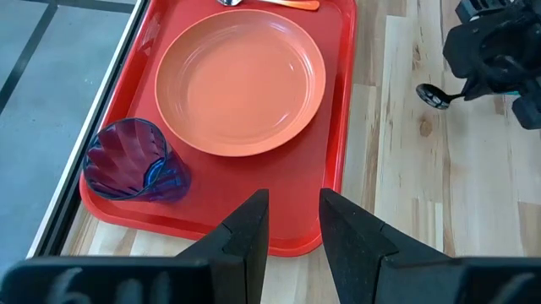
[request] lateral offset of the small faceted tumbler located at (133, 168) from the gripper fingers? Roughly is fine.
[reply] The lateral offset of the small faceted tumbler located at (133, 168) from the gripper fingertips is 20 cm to the left.
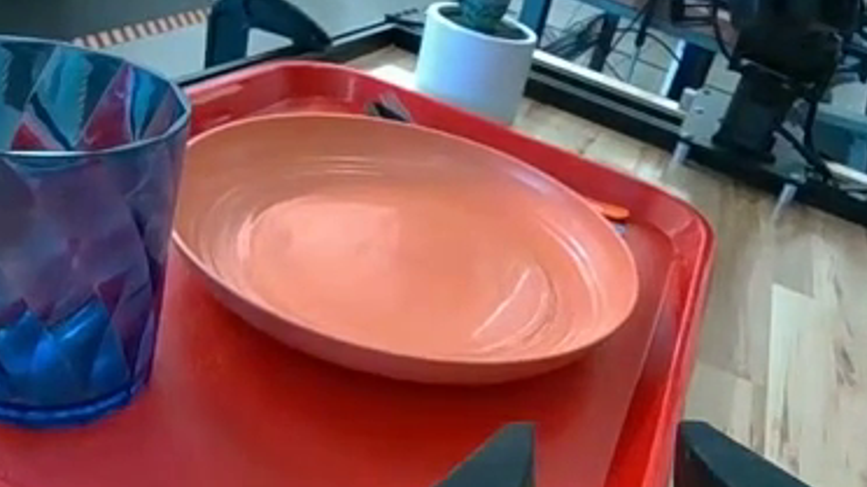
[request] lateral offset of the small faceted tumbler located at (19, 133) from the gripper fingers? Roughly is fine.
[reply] The lateral offset of the small faceted tumbler located at (19, 133) from the gripper fingertips is 19 cm to the left.
